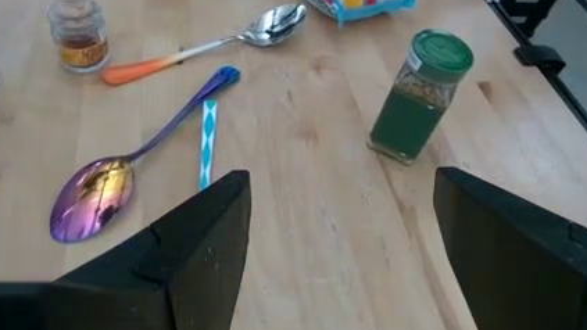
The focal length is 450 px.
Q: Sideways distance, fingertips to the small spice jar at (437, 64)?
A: Right: 3.3in
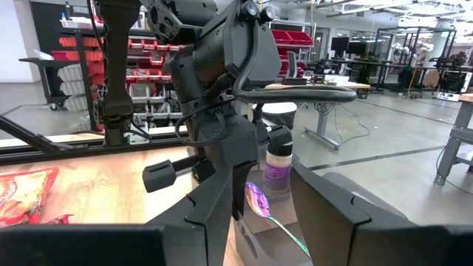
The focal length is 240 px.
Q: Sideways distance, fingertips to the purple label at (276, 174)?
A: Right: 2.3in
